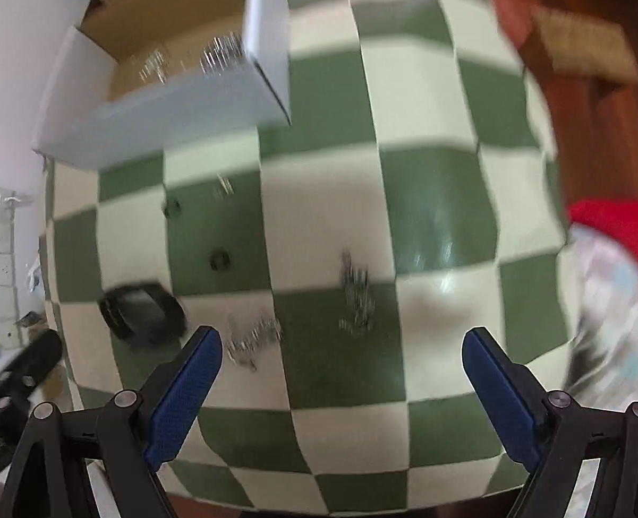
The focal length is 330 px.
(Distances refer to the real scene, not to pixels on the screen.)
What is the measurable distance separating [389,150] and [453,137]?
4.5 centimetres

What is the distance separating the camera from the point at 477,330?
0.099 m

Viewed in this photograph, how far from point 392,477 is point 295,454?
8.1 centimetres

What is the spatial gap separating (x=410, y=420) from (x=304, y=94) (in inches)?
8.83

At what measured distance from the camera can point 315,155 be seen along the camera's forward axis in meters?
0.194

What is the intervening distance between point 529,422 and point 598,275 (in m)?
0.255

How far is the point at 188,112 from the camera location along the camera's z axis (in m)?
0.161

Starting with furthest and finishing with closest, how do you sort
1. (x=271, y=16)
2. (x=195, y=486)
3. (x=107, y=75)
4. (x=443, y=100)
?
(x=195, y=486) → (x=107, y=75) → (x=443, y=100) → (x=271, y=16)

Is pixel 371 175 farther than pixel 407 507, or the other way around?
pixel 407 507

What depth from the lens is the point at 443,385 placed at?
185 mm

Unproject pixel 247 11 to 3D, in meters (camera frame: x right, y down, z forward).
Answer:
(-0.038, -0.122, 0.126)

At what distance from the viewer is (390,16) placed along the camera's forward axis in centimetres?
19.6

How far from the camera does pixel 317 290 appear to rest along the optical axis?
0.195 metres

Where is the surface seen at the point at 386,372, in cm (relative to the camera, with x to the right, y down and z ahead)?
(4.1, 7.0, 19.0)

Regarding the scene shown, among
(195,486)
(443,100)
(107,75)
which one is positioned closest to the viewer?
(443,100)

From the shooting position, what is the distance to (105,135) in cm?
16.4

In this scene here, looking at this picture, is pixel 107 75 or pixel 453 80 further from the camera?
pixel 107 75

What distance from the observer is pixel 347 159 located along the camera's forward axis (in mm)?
191

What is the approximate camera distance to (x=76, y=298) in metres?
0.233

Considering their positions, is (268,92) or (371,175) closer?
(268,92)

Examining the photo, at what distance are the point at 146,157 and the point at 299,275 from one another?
0.487 feet

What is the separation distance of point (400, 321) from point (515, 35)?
2.875 feet

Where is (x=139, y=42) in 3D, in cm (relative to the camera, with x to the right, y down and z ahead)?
(-16.3, -18.6, 21.0)
